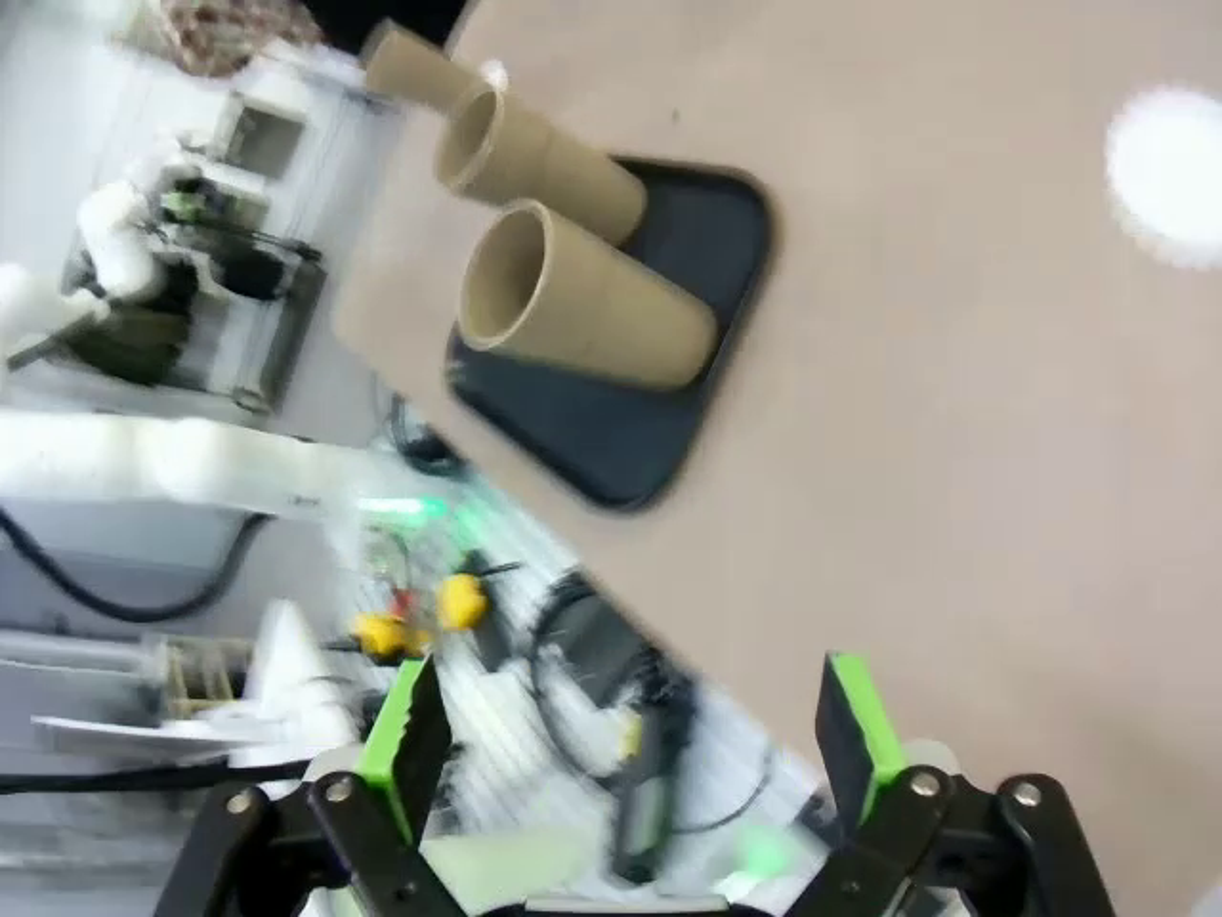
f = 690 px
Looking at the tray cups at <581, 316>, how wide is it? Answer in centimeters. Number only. 8
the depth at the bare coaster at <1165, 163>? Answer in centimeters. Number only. 26
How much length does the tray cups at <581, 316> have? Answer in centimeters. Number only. 17
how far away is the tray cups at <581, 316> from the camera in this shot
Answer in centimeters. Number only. 37
